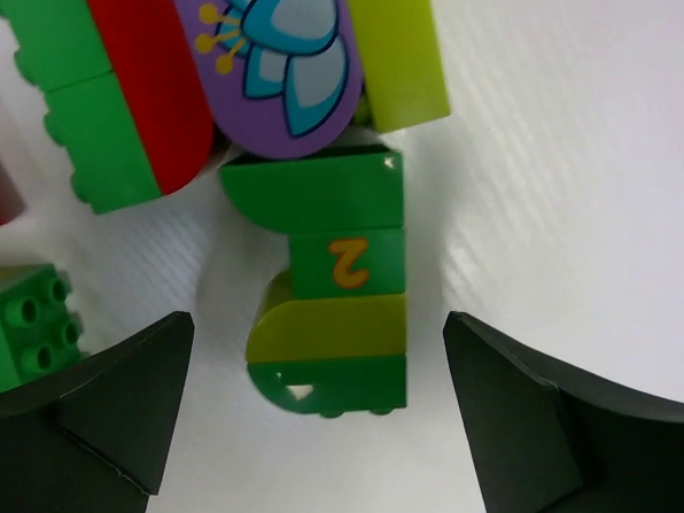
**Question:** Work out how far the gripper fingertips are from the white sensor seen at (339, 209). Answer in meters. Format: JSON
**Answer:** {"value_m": null}

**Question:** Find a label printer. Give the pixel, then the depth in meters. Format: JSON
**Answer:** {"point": null, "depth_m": null}

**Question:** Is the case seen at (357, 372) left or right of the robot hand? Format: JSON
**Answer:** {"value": null}

**Question:** Camera-to-green studded block seen at (13, 323) range (meters)? Format: JSON
**Answer:** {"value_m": 0.130}

